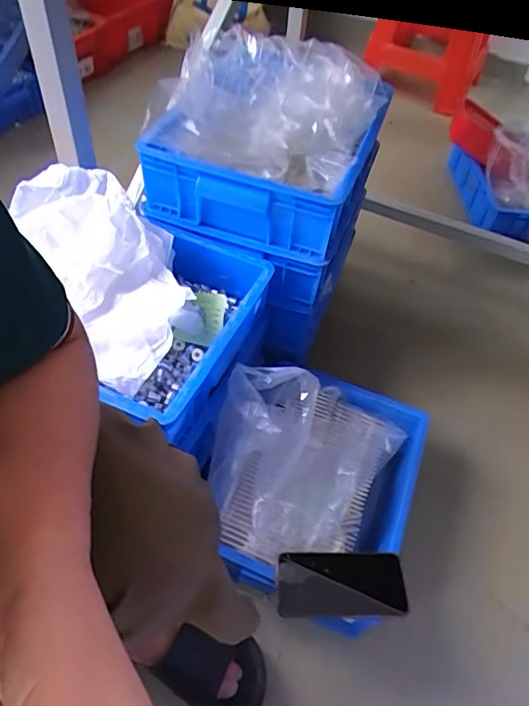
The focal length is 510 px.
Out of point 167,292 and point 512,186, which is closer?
point 167,292

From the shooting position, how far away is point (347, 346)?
1.202m

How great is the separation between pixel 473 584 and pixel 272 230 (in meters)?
0.629

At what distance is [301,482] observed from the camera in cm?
72.0

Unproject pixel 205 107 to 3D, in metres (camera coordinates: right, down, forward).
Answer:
(-0.083, -0.346, 0.719)

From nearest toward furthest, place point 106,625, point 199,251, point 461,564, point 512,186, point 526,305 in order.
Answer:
point 106,625 → point 199,251 → point 461,564 → point 526,305 → point 512,186

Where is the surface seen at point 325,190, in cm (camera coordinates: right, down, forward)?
(8.2, -22.0, 68.9)

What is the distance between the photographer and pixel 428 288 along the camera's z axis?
1191mm

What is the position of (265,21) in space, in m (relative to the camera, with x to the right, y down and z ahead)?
(0.003, -0.929, 1.429)

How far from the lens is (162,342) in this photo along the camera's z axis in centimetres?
59.9

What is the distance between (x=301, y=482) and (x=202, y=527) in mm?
399

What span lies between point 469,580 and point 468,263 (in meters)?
0.649

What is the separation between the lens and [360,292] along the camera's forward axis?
1.179 metres

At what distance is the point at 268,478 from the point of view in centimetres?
66.9

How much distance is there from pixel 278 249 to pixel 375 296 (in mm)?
513

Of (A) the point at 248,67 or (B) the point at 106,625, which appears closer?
(B) the point at 106,625

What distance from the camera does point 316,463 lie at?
0.727 m

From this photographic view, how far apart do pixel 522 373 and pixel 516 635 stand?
2.020 ft

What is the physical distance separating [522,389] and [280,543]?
72.5 cm

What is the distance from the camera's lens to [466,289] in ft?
3.813

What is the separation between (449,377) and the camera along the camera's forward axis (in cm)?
116.5

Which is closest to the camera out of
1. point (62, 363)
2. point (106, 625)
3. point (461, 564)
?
point (106, 625)
